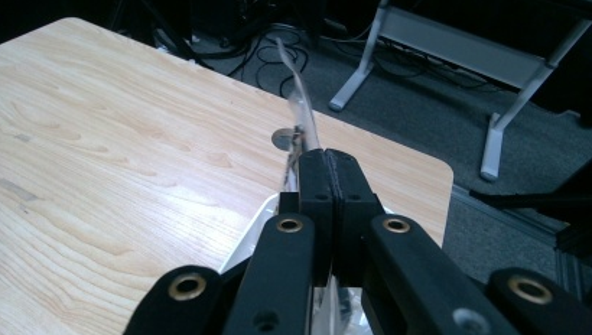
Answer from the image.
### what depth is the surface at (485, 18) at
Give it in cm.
131.9 cm

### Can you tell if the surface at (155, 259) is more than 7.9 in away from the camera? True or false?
True

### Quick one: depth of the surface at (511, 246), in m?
1.118 m

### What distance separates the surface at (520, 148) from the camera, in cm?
146.8 cm

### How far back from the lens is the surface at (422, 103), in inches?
62.5 in

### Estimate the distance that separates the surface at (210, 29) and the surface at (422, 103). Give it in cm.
117.4 cm

